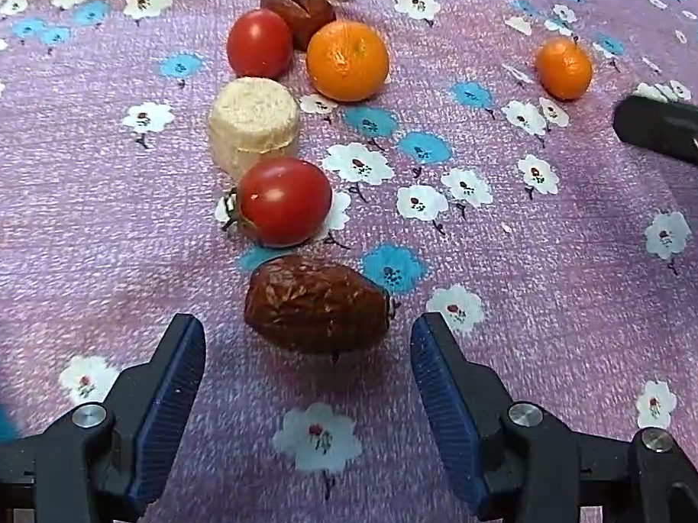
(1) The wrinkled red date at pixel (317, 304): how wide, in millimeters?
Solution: Looks like 29 mm.
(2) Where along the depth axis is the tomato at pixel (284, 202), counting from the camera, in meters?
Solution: I'd estimate 0.149 m.
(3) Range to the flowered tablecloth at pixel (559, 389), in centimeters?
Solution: It's about 14.1 cm away.
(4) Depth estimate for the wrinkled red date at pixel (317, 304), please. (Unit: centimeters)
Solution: 13.3 cm.
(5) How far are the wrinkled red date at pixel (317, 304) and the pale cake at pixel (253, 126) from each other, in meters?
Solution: Straight line: 0.064 m.
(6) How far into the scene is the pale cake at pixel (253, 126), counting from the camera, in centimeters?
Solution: I'd say 15.9 cm.
